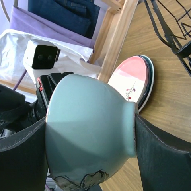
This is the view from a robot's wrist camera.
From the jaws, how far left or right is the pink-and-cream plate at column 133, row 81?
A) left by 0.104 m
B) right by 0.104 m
B
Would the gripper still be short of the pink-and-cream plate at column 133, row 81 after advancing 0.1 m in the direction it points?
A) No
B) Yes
B
